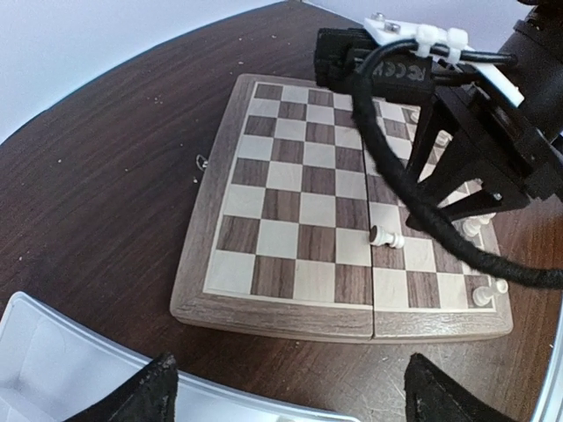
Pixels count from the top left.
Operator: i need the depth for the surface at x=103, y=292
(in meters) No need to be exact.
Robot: 0.21
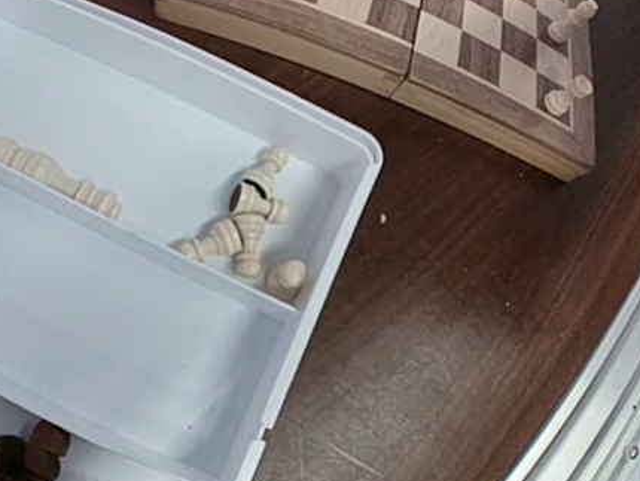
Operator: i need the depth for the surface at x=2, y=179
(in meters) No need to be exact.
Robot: 0.20
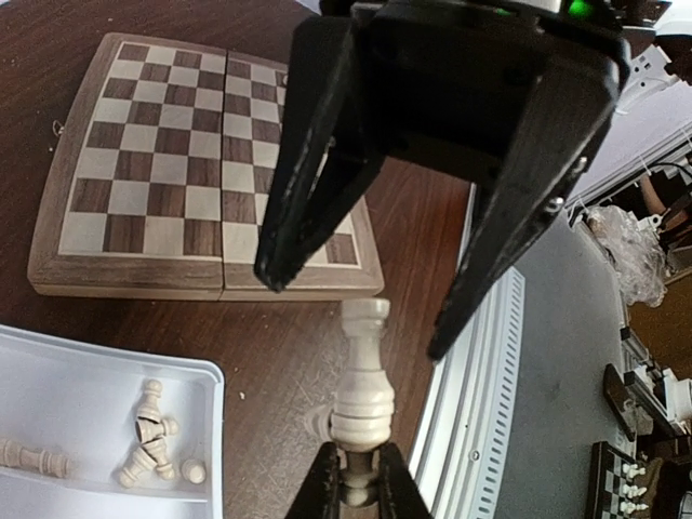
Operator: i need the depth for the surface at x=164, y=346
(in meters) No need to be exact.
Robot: 0.23
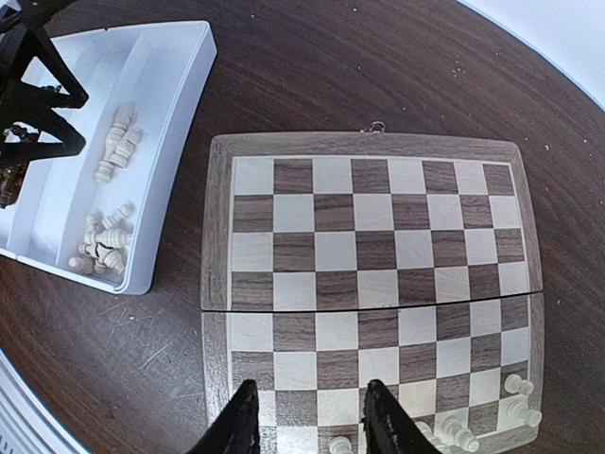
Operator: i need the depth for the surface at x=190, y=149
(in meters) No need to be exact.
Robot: 0.28
